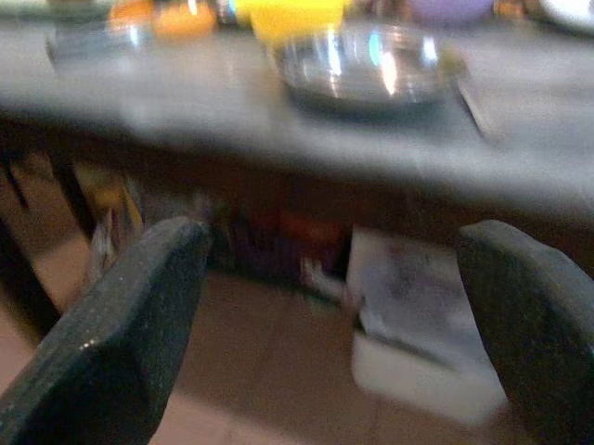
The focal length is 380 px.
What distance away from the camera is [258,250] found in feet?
3.41

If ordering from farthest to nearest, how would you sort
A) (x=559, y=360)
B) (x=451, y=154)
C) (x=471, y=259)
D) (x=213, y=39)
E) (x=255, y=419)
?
(x=255, y=419), (x=213, y=39), (x=451, y=154), (x=471, y=259), (x=559, y=360)

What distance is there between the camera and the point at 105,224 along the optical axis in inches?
41.32

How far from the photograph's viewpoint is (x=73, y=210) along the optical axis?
1.14m

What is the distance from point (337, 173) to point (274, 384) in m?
0.74

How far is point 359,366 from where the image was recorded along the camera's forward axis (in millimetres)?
811

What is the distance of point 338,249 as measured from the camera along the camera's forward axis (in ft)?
3.11

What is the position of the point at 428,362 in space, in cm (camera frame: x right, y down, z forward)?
(23.9, 26.8, 69.6)

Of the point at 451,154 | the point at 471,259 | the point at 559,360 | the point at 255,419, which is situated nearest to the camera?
the point at 559,360

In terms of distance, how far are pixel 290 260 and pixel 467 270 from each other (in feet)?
3.06

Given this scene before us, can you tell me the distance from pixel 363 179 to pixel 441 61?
14.3cm

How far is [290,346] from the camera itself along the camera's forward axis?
0.94 meters

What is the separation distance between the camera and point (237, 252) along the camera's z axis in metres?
1.07

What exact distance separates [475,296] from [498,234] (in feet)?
0.05

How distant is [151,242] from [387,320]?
67.2cm

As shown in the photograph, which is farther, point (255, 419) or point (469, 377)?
point (255, 419)

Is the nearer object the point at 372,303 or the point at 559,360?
the point at 559,360

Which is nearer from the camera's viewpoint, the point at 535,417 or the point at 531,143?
the point at 535,417

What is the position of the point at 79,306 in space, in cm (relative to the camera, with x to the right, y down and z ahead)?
(-3.6, 1.4, 6.1)

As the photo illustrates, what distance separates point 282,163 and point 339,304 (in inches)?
32.49

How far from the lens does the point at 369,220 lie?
0.29 m

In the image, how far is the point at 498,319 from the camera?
8.0 cm

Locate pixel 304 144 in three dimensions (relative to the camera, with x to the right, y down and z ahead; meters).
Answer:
(0.004, -0.049, 0.252)
